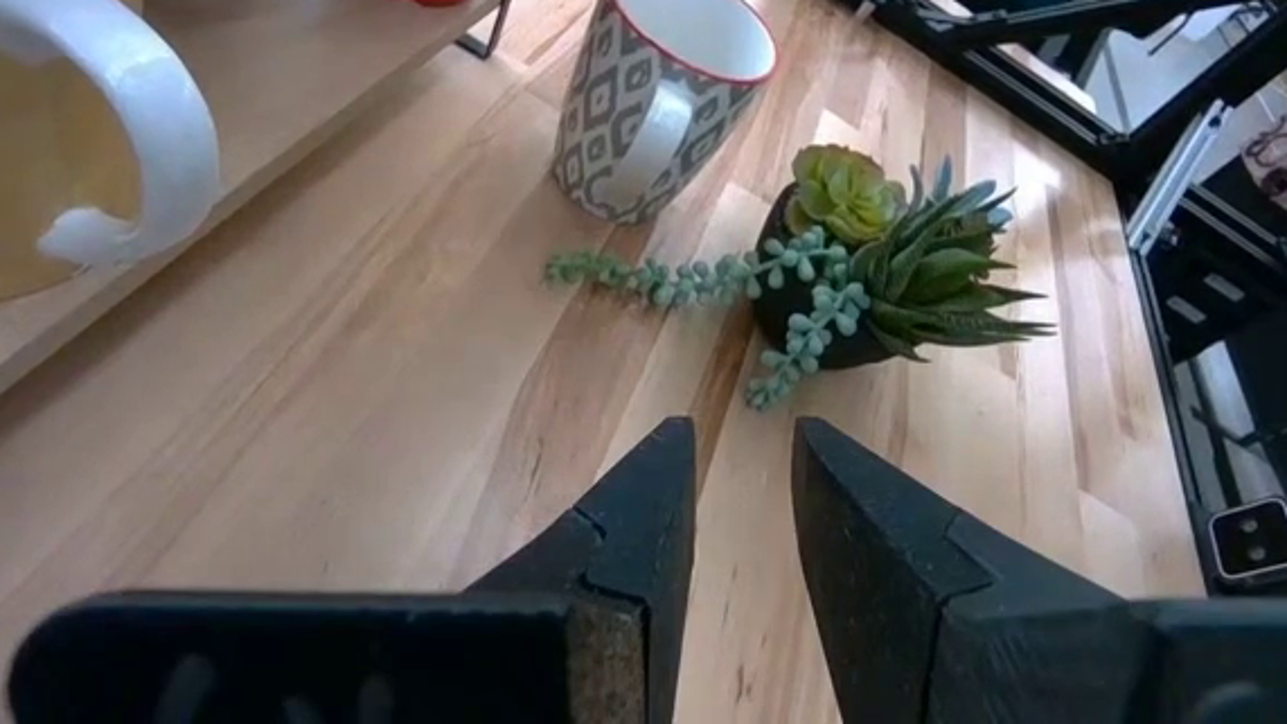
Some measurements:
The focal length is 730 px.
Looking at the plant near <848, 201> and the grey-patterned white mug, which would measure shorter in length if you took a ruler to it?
plant
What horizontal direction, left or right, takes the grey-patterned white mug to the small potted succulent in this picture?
right
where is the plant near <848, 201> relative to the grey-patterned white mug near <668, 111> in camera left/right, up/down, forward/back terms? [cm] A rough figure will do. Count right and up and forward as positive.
+8, -3, +5
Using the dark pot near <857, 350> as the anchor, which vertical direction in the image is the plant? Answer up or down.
up
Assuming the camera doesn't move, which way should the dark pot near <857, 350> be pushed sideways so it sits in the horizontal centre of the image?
left
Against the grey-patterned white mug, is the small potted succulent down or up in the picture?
down
